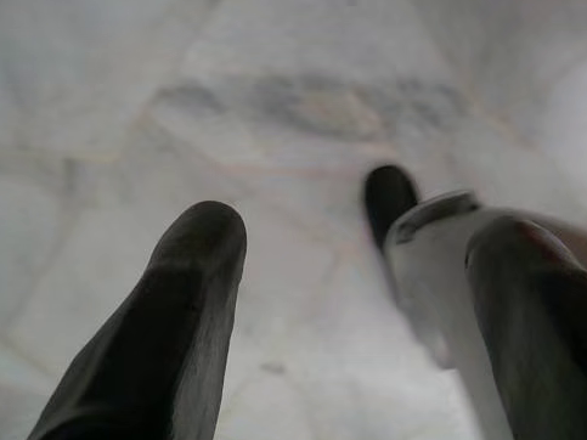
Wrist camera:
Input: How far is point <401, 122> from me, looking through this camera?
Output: 23.4 inches from the camera.
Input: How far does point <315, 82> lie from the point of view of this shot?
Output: That's 23.5 inches.
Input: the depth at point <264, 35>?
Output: Maybe 23.4 inches.
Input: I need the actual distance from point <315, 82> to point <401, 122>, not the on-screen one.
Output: About 4.5 inches, straight-line.
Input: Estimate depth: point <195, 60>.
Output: Point <195, 60> sits about 23.9 inches away.
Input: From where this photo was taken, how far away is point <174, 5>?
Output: Estimated at 23.7 inches.
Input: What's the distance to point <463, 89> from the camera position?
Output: I'd estimate 22.9 inches.
